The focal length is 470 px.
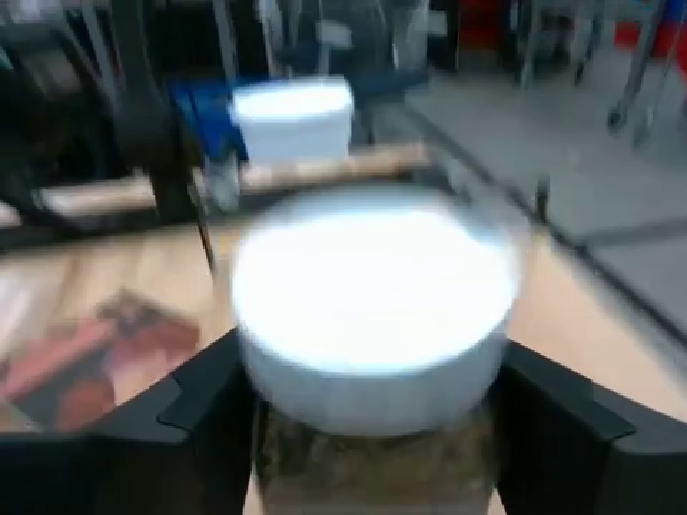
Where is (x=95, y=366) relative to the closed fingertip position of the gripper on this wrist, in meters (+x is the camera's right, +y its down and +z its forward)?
(-0.224, 0.077, 0.285)

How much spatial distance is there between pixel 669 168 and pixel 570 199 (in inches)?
26.55

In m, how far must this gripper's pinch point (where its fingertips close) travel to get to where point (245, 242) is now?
0.478

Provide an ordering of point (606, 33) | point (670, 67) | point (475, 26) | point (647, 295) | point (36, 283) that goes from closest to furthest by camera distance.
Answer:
point (36, 283)
point (647, 295)
point (670, 67)
point (606, 33)
point (475, 26)

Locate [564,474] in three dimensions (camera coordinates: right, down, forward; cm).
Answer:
(3.2, 3.2, 6.9)

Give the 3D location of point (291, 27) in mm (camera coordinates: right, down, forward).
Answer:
(-331, -1440, 2881)

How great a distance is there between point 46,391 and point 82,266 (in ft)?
0.668

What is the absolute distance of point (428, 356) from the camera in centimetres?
6.5

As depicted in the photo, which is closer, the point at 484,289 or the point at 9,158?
the point at 484,289

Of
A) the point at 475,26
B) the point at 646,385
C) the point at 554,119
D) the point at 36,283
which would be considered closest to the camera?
the point at 646,385

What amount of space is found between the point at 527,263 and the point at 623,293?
1346 mm

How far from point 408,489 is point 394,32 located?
3.264 metres

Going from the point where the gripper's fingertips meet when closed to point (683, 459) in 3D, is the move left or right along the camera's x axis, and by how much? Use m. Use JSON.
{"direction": "right", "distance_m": 0.030}

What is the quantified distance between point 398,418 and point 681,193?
2633 mm

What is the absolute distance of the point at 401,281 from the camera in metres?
0.076

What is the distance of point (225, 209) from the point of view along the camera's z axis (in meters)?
0.606

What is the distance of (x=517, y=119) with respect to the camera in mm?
3101

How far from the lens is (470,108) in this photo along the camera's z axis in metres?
3.352

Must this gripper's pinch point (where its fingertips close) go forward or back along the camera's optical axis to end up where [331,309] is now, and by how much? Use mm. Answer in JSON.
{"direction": "back", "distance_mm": 38}

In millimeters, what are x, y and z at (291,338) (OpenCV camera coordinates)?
(-8, 12, 68)

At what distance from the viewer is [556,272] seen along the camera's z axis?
491mm

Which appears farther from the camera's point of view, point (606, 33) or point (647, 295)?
point (606, 33)

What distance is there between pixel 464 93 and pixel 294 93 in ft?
7.840

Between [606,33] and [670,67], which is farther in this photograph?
[606,33]

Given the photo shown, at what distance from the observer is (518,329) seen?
0.425 m

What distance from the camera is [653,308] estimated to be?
1.552m

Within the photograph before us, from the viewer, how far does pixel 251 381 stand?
0.267 ft
